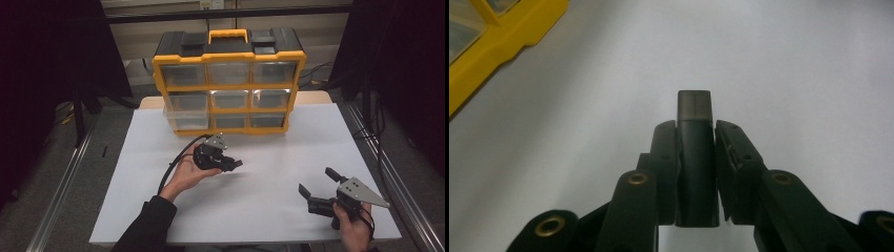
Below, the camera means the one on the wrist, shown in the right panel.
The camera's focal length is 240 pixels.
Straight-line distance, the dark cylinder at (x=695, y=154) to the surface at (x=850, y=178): 0.135 m.
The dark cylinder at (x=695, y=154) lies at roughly 0.089 m from the camera.
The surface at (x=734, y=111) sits 0.179 m from the camera.
